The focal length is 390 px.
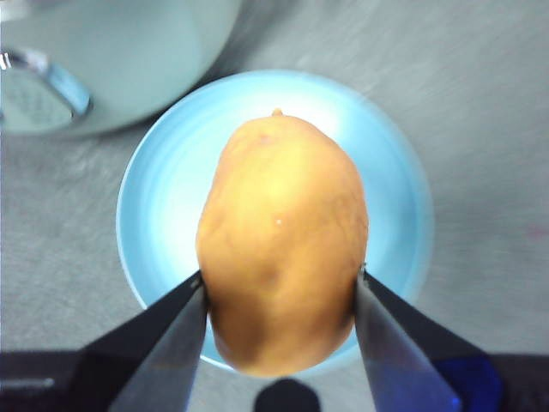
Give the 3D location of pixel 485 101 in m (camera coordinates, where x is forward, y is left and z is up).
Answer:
(0.299, -0.157, 0.079)

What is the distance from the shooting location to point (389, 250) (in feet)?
0.866

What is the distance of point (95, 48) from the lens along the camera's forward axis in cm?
20.1

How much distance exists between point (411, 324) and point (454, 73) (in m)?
0.270

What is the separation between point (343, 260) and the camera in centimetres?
11.6

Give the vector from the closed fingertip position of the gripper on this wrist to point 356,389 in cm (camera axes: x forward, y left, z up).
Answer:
(11.6, -4.8, -9.3)

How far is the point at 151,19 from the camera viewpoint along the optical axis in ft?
0.683

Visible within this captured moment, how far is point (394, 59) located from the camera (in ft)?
1.014

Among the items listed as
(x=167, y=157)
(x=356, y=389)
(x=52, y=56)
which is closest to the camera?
(x=52, y=56)

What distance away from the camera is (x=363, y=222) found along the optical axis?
125 mm

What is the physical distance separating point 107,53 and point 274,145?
144mm

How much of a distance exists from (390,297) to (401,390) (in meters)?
0.026

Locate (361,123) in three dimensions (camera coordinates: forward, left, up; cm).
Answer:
(27.6, -5.7, 5.8)

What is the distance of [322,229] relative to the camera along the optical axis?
0.110 m

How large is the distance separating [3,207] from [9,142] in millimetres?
51

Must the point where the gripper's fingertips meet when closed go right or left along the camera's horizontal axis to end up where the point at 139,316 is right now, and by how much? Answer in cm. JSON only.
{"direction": "left", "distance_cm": 3.4}

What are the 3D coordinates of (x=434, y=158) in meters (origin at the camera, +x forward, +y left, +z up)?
(0.289, -0.114, 0.034)

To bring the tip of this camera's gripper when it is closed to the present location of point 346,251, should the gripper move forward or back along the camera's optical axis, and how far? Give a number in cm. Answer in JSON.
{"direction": "back", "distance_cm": 1.8}

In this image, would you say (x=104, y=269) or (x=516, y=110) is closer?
(x=104, y=269)

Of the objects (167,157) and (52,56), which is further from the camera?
(167,157)

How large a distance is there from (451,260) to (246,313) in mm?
205

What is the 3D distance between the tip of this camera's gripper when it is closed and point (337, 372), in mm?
150

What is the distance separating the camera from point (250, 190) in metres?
0.107

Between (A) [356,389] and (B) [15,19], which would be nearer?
(B) [15,19]

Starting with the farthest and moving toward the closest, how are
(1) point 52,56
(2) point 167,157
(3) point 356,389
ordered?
1. (2) point 167,157
2. (3) point 356,389
3. (1) point 52,56

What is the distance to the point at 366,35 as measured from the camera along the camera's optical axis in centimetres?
31.5

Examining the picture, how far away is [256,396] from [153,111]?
201mm
